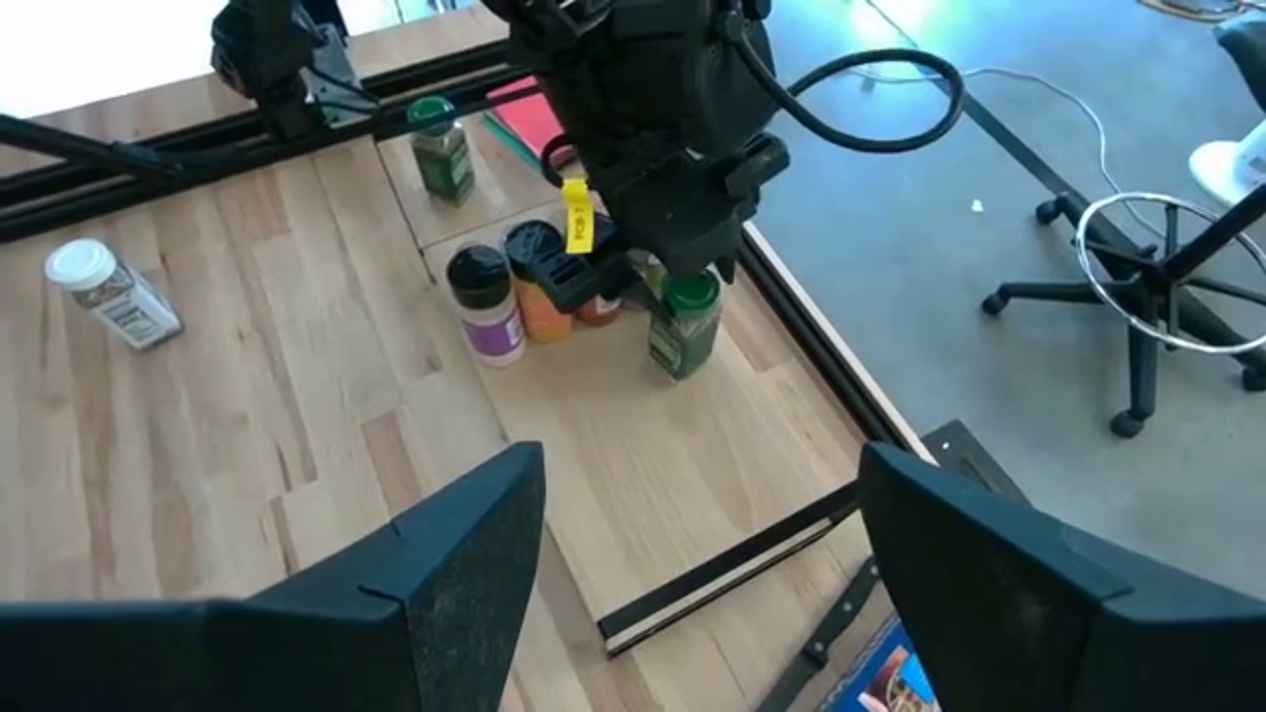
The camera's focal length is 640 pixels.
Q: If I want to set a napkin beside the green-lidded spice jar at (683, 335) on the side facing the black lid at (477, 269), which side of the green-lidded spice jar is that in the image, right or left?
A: left
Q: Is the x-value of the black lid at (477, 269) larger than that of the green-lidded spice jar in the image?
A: no
